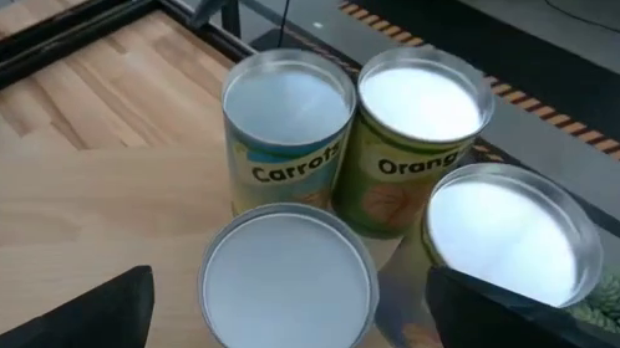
- end effector to the silver-topped can at pixel column 288, row 90 axial (inches): 5
- end effector lateral offset to the can lid at pixel column 514, row 235 (inches): right: 4
- viewer distance to the can lid at pixel column 514, row 235 (inches): 7
